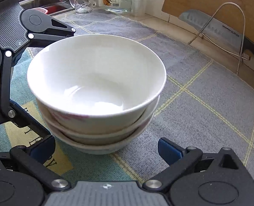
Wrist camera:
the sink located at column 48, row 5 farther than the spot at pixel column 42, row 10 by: 80 mm
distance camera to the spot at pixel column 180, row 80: 261 mm
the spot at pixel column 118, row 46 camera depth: 156 mm
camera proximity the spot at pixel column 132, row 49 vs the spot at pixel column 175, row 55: the spot at pixel column 132, row 49
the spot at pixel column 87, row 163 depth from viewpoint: 155 mm
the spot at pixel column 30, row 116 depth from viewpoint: 135 mm
